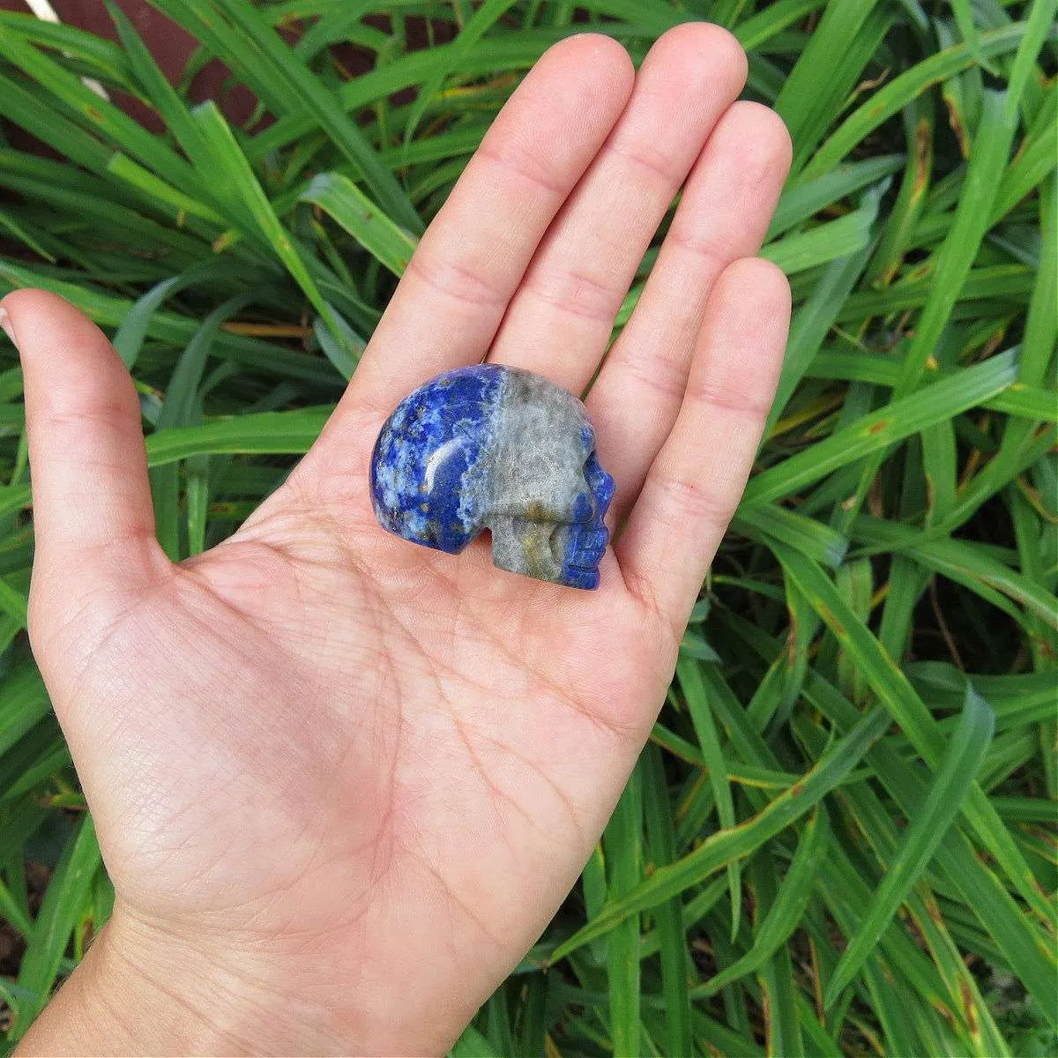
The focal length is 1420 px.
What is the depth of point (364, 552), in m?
0.231
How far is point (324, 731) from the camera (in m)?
0.214
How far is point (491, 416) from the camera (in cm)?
22.3
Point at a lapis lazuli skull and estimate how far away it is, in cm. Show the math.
Pixel: (496, 472)
Endpoints: (388, 419), (608, 533)
Span in the image = √((608 - 388)² + (533 - 419)²) = 248 px
True span ≈ 3.9 cm
Depth = focal length · true span / span in the image = 1420 · 3.9 / 248 = 22.3 cm
